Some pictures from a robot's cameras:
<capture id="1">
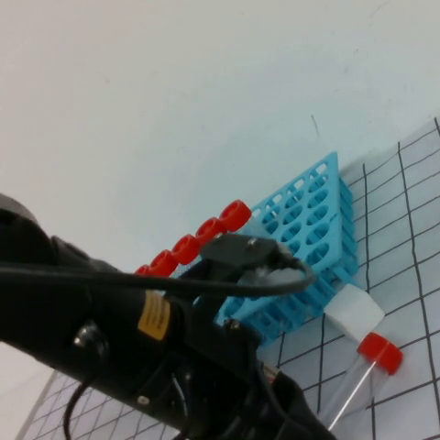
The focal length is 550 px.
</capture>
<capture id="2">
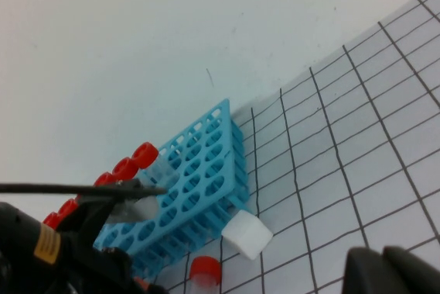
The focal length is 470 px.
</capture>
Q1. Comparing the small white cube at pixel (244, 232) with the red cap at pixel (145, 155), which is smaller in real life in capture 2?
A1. red cap

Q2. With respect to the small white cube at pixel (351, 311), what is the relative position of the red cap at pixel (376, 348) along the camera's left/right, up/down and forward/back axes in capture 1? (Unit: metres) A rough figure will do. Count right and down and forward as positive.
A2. (+0.01, +0.02, -0.03)

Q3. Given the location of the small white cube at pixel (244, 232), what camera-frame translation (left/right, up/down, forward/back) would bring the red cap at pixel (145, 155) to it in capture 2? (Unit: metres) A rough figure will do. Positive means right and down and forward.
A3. (+0.09, +0.07, -0.08)

